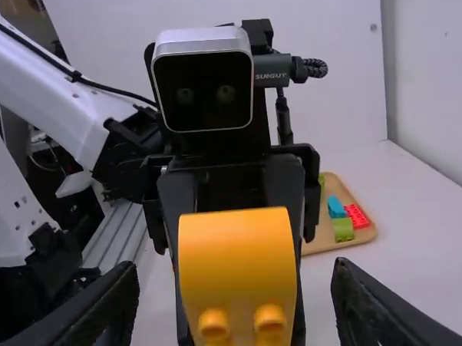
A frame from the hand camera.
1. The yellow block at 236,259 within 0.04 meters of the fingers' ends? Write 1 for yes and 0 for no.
1
